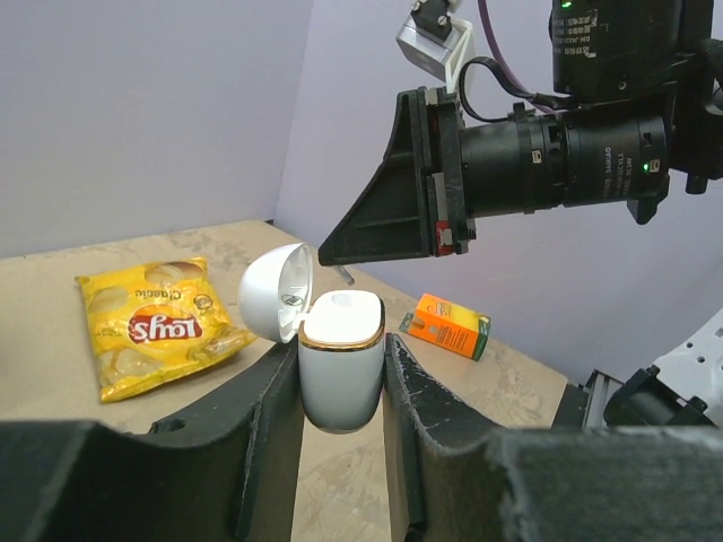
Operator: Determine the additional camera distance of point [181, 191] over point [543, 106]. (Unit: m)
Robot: 0.535
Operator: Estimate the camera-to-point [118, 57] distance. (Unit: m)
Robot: 0.616
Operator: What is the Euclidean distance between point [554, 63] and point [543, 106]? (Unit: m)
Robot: 0.026
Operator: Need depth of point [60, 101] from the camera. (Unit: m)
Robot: 0.581
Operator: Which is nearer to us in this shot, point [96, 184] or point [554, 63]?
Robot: point [554, 63]
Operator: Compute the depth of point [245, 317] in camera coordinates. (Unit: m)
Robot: 0.111
